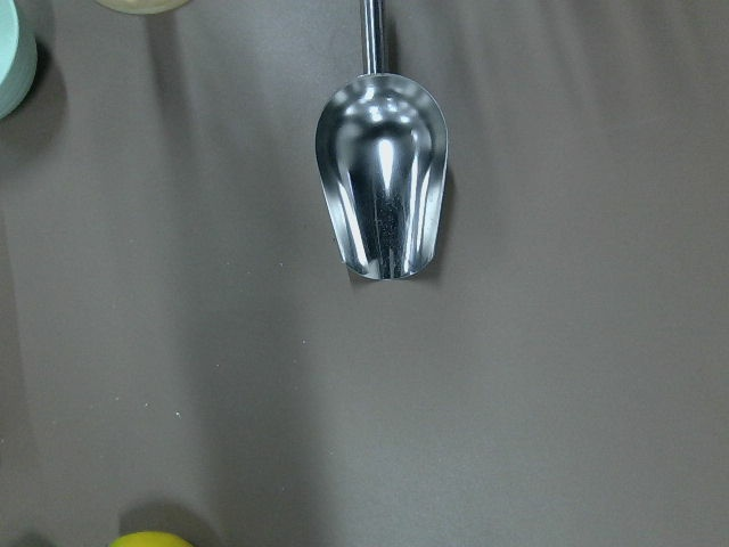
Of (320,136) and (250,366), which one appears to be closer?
(320,136)

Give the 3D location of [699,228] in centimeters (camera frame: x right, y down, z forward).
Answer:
(25.2, -3.3, 39.6)

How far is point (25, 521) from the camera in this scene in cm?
41.3

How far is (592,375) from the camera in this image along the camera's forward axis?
392 mm

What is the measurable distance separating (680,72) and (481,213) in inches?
7.46

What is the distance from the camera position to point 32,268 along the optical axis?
0.431 metres

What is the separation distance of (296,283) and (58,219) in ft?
0.676

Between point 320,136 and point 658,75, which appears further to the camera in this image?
point 658,75

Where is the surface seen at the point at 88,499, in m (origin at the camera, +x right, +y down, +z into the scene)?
(-0.217, 0.178, 0.411)

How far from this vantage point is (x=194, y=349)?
1.364 feet

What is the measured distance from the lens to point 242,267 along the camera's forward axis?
419 mm

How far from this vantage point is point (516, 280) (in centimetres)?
40.2

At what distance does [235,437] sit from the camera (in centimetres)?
40.7

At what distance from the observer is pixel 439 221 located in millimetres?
388

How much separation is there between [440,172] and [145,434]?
30.4 centimetres

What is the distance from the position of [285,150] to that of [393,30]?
0.132 m

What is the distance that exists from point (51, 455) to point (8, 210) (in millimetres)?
204

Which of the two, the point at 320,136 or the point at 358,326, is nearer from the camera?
the point at 320,136

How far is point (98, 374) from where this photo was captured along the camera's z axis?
41.9 centimetres

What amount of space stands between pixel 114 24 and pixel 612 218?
0.437 metres

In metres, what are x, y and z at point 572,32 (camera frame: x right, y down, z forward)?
(0.163, -0.189, 0.416)
